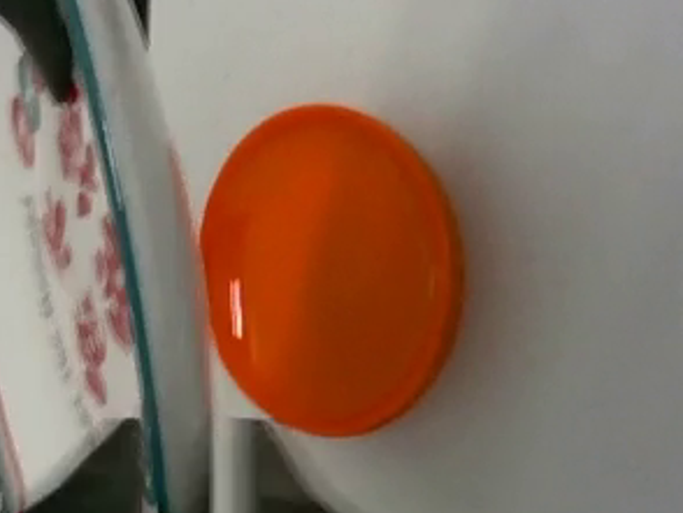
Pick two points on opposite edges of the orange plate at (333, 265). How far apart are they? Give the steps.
True size ~ 15.1 cm
Opposite edges: (313, 106), (357, 435)
Size in pixels = sqrt((357 - 313)**2 + (435 - 106)**2) = 332 px
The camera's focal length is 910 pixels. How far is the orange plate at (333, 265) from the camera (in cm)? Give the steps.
Depth = focal length * true size / size in pixels = 910 * 15.1 / 332 = 41.4 cm
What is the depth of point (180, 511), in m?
0.12
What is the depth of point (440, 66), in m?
0.39
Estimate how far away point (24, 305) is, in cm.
24.8
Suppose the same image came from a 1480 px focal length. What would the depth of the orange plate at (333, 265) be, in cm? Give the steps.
Depth = focal length * true size / size in pixels = 1480 * 15.1 / 332 = 67.3 cm
